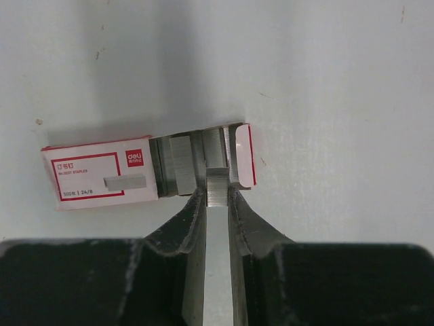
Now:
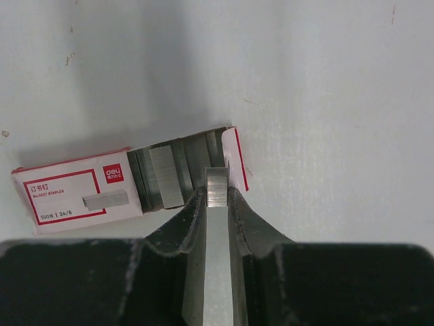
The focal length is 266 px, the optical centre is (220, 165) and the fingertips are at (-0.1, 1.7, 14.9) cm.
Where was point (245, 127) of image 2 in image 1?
[260, 119]
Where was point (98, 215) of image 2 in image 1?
[117, 196]
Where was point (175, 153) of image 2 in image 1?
[193, 144]
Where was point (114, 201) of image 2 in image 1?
[133, 184]
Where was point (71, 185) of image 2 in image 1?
[94, 166]
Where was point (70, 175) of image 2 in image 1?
[95, 156]
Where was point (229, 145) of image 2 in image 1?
[242, 139]
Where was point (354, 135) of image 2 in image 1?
[364, 128]
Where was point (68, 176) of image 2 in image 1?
[92, 158]
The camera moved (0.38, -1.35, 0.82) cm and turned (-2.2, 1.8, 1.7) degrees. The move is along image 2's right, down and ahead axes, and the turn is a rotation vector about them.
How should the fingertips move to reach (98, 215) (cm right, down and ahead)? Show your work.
Same point in image 1: (117, 196)
Lens distortion: small
Without the rotation = (117, 196) rotated by (2.2, -1.8, -1.7) degrees = (109, 189)
Shift in y = 189 - 215 = -26 px
Pixels from centre = 189 - 165 = 24 px
Depth = (focal length × move down - pixels from centre × move ahead) / shift = (266 × (-1.35) - 24 × 0.82) / (-26) = (-359.1 - 19.68) / (-26) = -378.78 / (-26) = 14.6 cm
Right of the camera = (x - centre x) × depth / focal length = (98 - 220) × 14.6 / 266 = -6.7 cm
Down from the camera = (y - centre y) × depth / focal length = (215 - 165) × 14.6 / 266 = 2.7 cm
Offset = (right, down, depth) - fingertips = (-6.7, 2.7, 14.6) - (-0.1, 1.7, 14.9) = (-6.6, 1.0, -0.3) cm
Between the fingers? no
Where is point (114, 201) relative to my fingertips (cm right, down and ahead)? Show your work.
Same point in image 1: (133, 184)
Lens distortion: small
Without the rotation = (133, 184) rotated by (2.2, -1.8, -1.7) degrees = (124, 177)
Shift in y = 177 - 201 = -24 px
Pixels from centre = 177 - 165 = 12 px
Depth = (focal length × move down - pixels from centre × move ahead) / shift = (266 × (-1.35) - 12 × 0.82) / (-24) = (-359.1 - 9.84) / (-24) = -368.94 / (-24) = 15.4 cm
Right of the camera = (x - centre x) × depth / focal length = (114 - 220) × 15.4 / 266 = -6.1 cm
Down from the camera = (y - centre y) × depth / focal length = (201 - 165) × 15.4 / 266 = 2.1 cm
Offset = (right, down, depth) - fingertips = (-6.1, 2.1, 15.4) - (-0.1, 1.7, 14.9) = (-6.0, 0.4, 0.5) cm
Between the fingers? no
